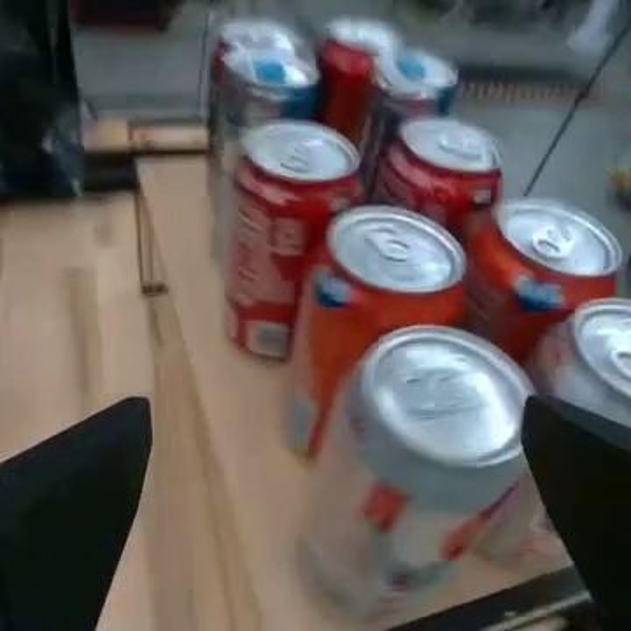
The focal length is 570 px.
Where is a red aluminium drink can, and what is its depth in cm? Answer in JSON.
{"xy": [297, 174], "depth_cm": 25.8}
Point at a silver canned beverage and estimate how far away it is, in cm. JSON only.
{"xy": [418, 76], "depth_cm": 33.0}
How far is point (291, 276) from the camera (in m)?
0.284
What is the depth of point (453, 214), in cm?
28.3
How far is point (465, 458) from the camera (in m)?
0.162
